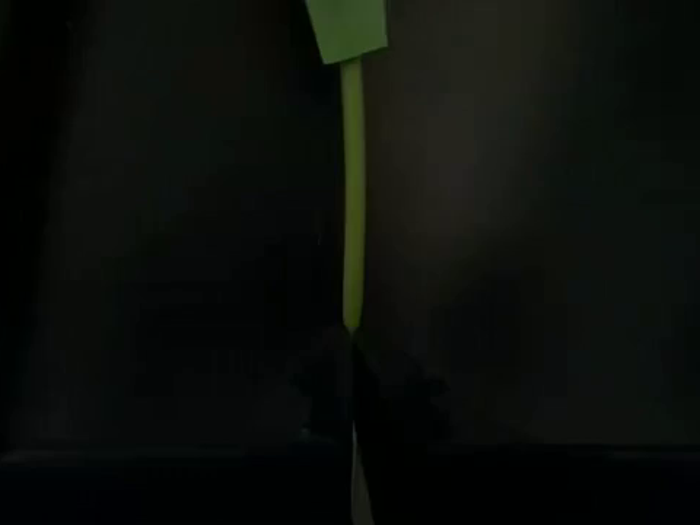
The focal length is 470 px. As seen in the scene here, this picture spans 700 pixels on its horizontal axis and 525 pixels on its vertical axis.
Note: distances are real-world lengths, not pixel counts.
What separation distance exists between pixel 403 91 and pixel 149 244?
0.07m

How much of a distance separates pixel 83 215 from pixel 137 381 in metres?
0.04

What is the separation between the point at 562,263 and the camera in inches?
4.93

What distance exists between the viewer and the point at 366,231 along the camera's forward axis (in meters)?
0.12

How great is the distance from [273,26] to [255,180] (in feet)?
0.12

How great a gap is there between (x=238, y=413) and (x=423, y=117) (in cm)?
8.9

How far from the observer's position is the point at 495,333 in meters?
0.12

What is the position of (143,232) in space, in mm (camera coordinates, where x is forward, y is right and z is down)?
(115, -52, -8)

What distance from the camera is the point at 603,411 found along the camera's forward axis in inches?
5.10

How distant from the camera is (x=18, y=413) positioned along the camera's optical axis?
0.379 feet

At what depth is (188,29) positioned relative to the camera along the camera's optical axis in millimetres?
113

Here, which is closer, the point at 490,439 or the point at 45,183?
the point at 490,439

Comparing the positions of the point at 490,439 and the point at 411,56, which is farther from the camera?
the point at 411,56

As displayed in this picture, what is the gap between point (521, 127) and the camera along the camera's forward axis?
122 mm

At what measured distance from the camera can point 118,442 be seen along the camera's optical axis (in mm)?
118

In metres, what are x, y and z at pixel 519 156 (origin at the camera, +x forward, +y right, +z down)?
(0.122, 0.042, -0.027)

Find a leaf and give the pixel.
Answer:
(346, 29)
